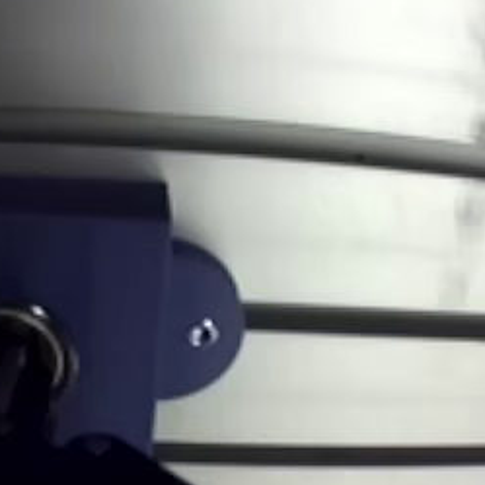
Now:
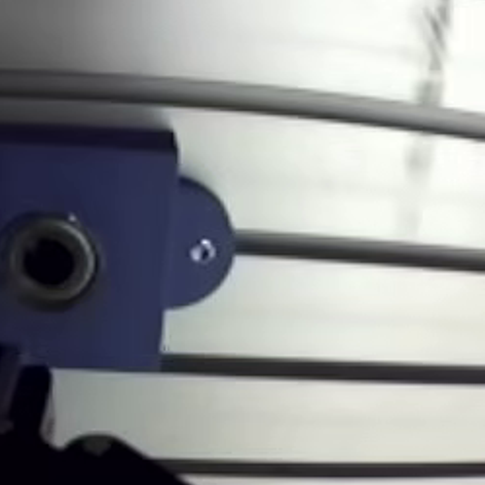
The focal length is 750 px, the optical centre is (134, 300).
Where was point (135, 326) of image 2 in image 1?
[121, 418]
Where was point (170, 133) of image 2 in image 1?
[161, 185]
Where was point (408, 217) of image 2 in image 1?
[455, 280]
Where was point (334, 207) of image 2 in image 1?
[367, 272]
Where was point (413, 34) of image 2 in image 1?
[473, 55]
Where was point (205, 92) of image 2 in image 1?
[208, 131]
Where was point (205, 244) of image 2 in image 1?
[206, 325]
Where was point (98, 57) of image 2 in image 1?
[72, 89]
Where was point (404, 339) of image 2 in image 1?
[443, 420]
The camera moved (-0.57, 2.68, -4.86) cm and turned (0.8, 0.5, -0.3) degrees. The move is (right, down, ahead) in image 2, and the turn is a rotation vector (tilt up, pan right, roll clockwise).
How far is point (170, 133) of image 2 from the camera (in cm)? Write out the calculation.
Match in image 1: (161, 185)
Lens distortion: small
Corrected for the turn = (161, 185) rotated by (-0.8, -0.5, 0.3) degrees = (155, 196)
Parallax in y = 196 - 133 = 63 px
Pixels from centre = 196 - 300 = -104 px
Depth = (focal length · move down - pixels from centre · move ahead) / parallax = (750 · 2.68 - (-104) · (-4.86)) / 63 = (2010 - 505.44) / 63 = 1504.56 / 63 = 23.9 cm
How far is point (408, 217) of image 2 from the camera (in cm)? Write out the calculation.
Match in image 1: (455, 280)
Lens distortion: too large to triangulate
Estimated depth ≈ 24.7 cm
